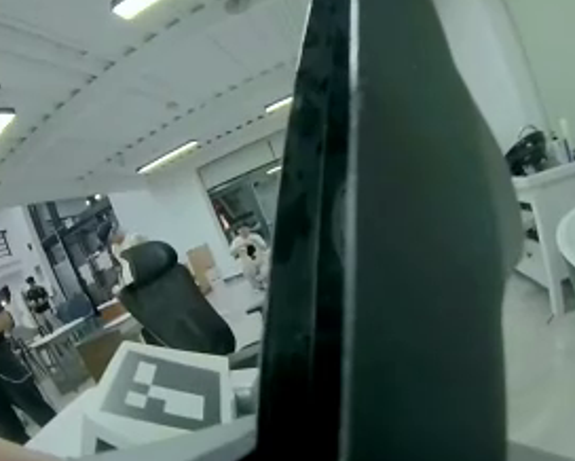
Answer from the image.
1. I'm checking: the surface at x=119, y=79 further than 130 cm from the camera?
yep
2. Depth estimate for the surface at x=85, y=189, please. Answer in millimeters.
4980 mm
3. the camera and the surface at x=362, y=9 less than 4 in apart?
yep
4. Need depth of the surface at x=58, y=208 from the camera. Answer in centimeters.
579.0 cm
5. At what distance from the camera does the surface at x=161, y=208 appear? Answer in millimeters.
5564 mm
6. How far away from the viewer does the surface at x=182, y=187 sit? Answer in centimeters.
541.1 cm
